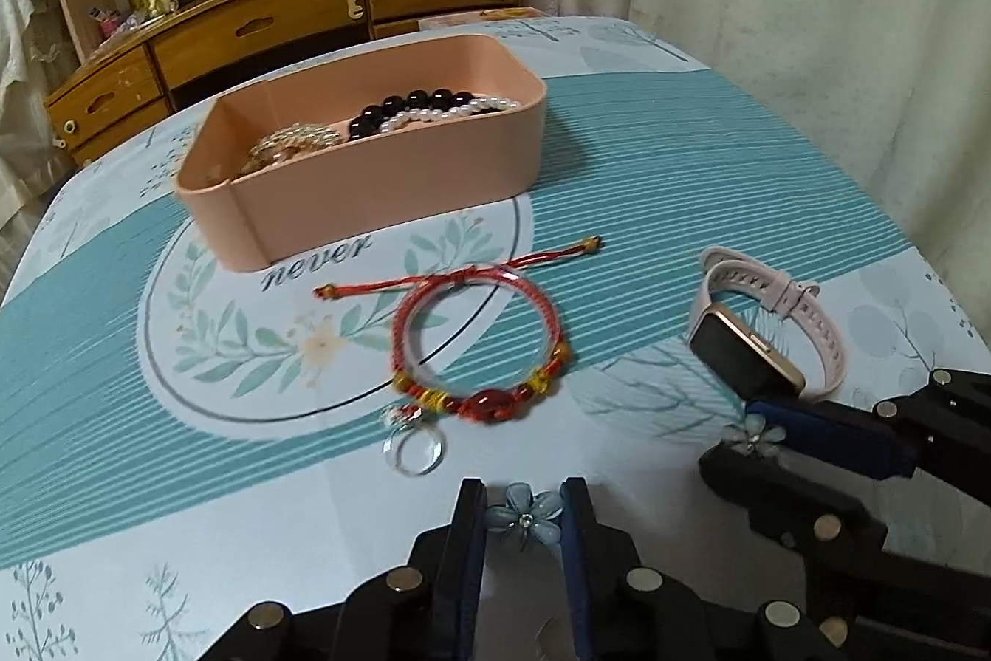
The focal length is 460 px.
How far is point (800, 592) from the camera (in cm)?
11.4
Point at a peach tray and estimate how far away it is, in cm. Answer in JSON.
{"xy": [416, 170], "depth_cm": 17.1}
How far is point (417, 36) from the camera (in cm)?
34.5
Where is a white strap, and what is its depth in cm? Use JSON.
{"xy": [729, 270], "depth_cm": 16.2}
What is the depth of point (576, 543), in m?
0.092
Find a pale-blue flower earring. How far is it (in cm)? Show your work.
Position in the image: (527, 513)
Opposite edges: (520, 549), (526, 484)
Size in the image = sqrt((526 - 520)**2 + (549 - 484)**2) = 65 px
Real size ~ 1.9 cm
Distance = focal length * real size / size in the image = 460 * 1.9 / 65 = 13.4 cm
